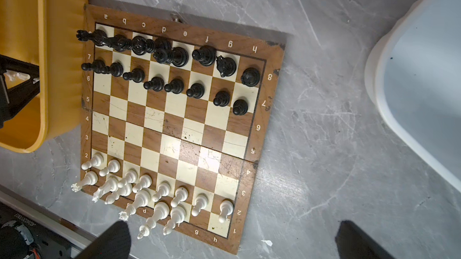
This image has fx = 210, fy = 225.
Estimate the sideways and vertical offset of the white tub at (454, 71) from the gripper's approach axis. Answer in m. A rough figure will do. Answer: right: 0.20, then up: 0.03
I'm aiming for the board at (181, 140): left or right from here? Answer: left
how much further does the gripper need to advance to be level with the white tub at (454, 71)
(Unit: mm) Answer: 117
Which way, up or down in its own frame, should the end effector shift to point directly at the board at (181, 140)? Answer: down
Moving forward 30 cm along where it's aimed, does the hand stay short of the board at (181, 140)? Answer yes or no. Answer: no
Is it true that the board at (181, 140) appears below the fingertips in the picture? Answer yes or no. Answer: no
